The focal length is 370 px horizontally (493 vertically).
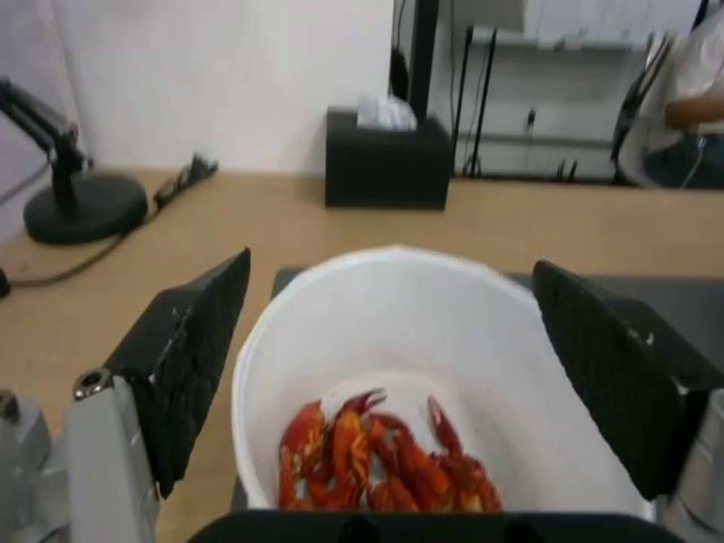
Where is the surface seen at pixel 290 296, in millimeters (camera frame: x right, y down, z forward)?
(-54, 13, 283)

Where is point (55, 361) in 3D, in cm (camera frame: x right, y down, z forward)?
(-30.2, 6.6, 35.8)

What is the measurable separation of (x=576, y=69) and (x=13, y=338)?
3508 millimetres

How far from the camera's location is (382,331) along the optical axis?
32.3cm

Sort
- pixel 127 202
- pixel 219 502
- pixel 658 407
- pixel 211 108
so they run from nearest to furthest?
pixel 658 407, pixel 219 502, pixel 127 202, pixel 211 108

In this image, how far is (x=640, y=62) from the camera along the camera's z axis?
2.893 m

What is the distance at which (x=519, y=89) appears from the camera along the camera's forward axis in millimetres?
2938

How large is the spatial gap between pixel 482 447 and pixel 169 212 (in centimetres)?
53.0

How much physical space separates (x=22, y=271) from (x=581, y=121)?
361.3cm

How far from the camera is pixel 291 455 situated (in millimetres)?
247

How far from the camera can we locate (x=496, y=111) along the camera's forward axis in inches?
118.07

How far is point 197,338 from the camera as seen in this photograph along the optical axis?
0.309 ft

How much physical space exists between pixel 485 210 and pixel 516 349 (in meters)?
0.410

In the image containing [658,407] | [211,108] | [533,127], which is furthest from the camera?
[533,127]

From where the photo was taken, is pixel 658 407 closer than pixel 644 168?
Yes

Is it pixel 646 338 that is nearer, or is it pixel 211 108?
pixel 646 338

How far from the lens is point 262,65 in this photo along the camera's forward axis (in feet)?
2.113

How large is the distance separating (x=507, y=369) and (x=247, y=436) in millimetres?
195

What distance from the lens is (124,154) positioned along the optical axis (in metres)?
0.681

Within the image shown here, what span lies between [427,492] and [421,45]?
0.704 metres

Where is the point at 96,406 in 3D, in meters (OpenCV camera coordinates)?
(-0.051, 0.019, 0.069)

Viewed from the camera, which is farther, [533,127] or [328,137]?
[533,127]

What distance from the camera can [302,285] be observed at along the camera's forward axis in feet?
0.961
